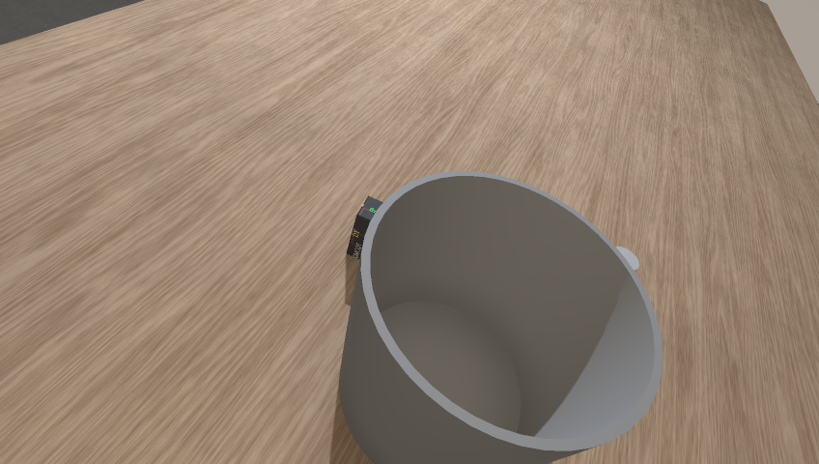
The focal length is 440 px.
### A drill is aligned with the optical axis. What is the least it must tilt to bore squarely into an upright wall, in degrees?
approximately 47 deg

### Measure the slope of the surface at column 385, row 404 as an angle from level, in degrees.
approximately 86 deg

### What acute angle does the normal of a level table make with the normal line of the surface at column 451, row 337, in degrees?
approximately 0 deg

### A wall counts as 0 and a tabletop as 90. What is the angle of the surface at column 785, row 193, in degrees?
approximately 90 deg

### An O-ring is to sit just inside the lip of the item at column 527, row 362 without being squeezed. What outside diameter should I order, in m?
approximately 0.137 metres

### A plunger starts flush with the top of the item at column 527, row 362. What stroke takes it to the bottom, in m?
approximately 0.119 metres

